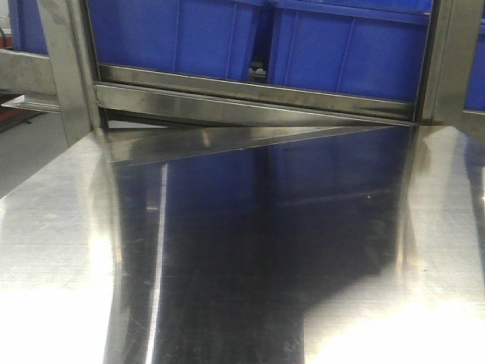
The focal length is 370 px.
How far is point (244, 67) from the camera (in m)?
0.721
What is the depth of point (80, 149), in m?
0.680
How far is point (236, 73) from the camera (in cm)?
71.1
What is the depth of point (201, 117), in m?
0.660
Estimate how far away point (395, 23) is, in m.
0.656
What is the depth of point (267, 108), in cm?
68.7
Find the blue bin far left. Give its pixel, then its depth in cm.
(28, 32), 70.4 cm
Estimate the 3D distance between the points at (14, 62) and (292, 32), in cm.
50.6
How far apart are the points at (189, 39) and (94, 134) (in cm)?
24.6
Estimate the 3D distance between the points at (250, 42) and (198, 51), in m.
0.099
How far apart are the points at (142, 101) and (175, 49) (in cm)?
12.4
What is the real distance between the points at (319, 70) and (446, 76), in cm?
21.4
